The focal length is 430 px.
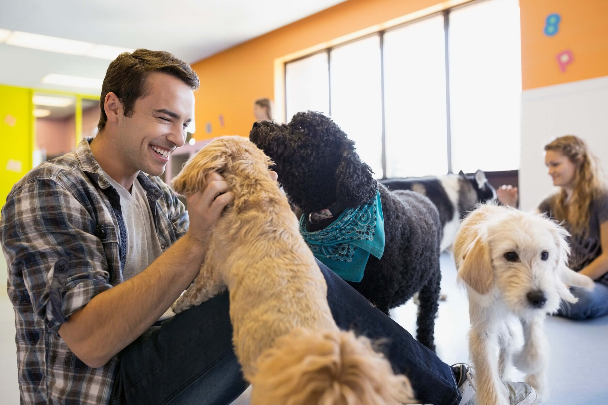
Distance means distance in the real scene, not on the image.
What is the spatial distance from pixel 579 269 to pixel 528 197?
4.27 ft

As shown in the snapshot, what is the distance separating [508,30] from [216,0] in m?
3.79

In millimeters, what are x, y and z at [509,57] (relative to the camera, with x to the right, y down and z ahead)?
(2264, -1598, 4762)

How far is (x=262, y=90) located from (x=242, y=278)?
23.2 feet

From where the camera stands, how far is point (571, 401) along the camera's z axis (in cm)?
153

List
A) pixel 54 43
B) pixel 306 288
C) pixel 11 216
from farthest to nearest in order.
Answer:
1. pixel 54 43
2. pixel 11 216
3. pixel 306 288

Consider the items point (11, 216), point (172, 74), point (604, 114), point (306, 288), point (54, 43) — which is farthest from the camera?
point (54, 43)

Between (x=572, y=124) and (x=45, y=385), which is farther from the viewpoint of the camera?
(x=572, y=124)

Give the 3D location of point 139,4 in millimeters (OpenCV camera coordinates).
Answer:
(-2299, -2770, 6059)

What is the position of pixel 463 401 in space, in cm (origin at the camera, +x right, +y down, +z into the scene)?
(50, 62, 135)

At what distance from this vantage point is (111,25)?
6.77 m

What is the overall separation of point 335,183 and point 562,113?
10.1 ft

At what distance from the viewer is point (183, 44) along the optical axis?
775 cm

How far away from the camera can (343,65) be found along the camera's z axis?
6680mm

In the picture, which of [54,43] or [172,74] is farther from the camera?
[54,43]

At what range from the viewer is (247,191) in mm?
1003

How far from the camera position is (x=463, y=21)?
17.3 ft

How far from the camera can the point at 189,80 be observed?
1.41 meters

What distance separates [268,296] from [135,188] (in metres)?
0.84

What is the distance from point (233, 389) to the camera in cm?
116

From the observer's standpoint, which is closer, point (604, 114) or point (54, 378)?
point (54, 378)

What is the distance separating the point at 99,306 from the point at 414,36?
574 cm

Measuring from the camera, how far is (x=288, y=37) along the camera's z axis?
7039mm
